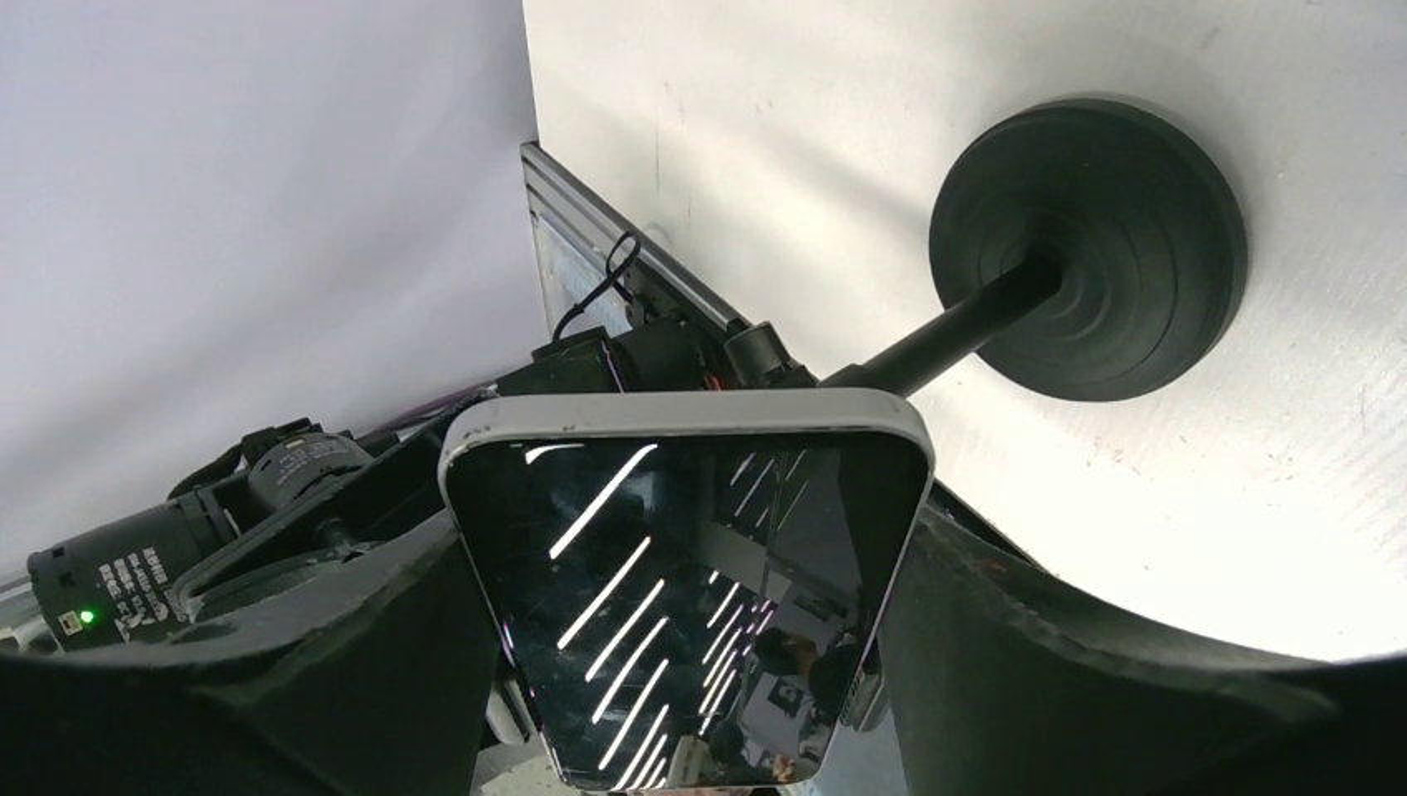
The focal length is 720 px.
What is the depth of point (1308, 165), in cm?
20.2
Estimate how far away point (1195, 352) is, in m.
0.240
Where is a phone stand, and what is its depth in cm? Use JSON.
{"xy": [1087, 231], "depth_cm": 25.0}
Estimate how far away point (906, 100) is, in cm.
30.8
